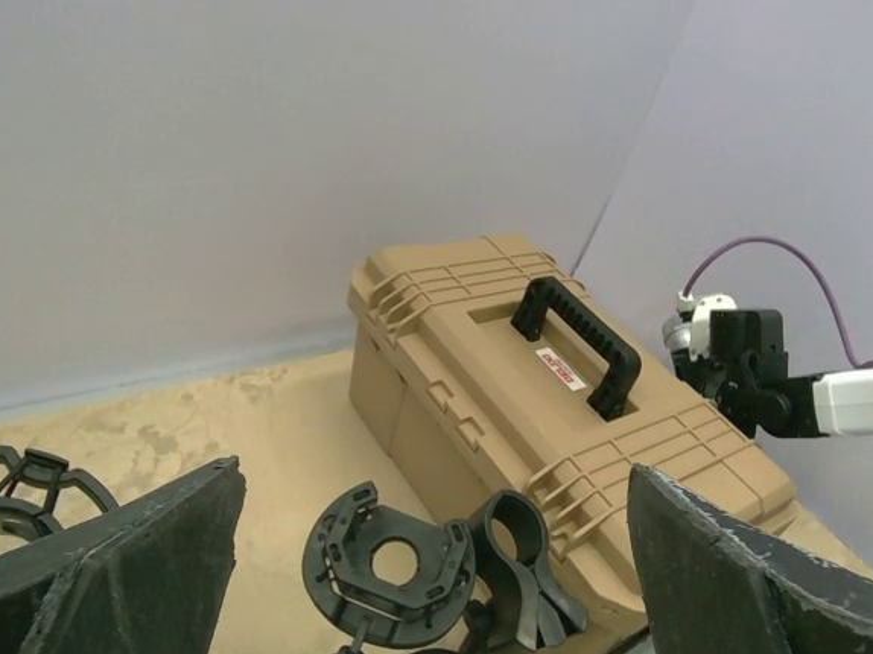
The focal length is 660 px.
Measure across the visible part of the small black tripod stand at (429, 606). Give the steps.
Actual size ≈ 15.8 cm
Edges: (318, 606), (581, 606)
Size in the image = 581 - 318 = 263 px
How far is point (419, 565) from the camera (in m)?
0.433
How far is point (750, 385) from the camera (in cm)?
65.0
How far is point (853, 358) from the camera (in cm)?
81.2
